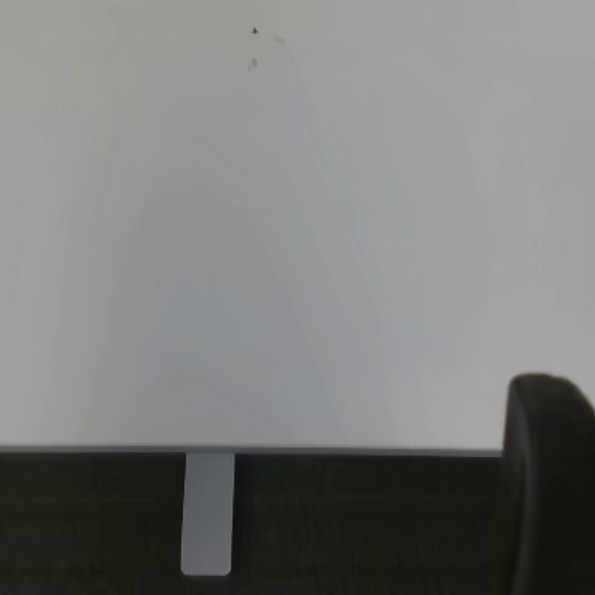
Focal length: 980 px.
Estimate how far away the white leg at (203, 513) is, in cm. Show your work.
Actual size ≈ 6.1 cm
Edge pixels: (184, 513), (232, 515)
Size in the image = √((232 - 184)² + (515 - 513)²) = 48 px
Distance from the camera = focal length × actual size / size in the image = 980 × 6.1 / 48 = 124.5 cm
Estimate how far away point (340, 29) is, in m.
0.554
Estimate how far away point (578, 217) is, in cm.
50.4
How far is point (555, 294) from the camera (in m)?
0.487
